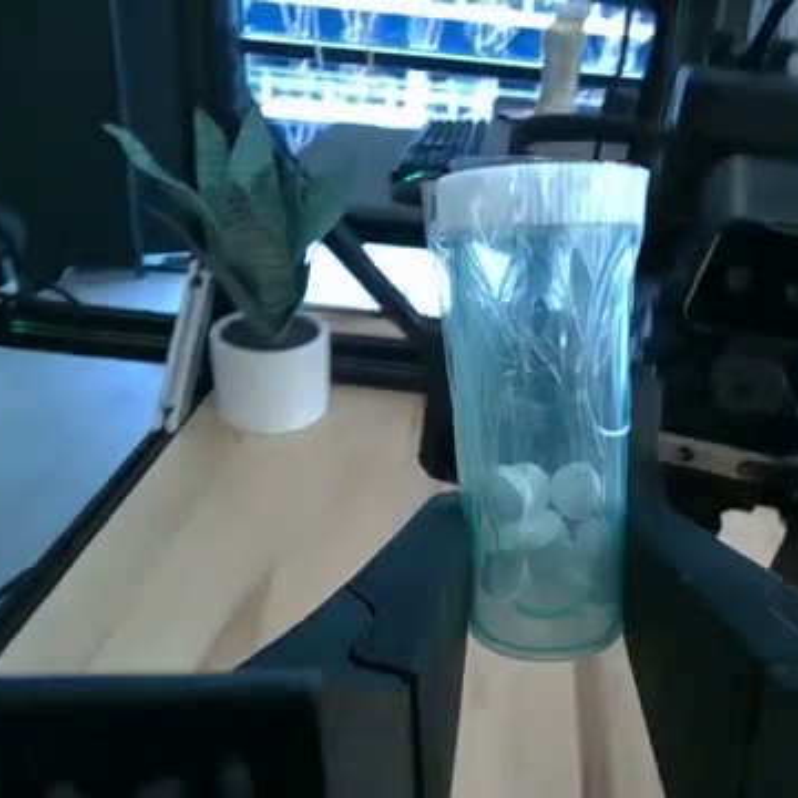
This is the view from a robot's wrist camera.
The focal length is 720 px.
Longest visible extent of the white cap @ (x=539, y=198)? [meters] 0.027 m
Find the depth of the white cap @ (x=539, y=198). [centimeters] 8.6 cm
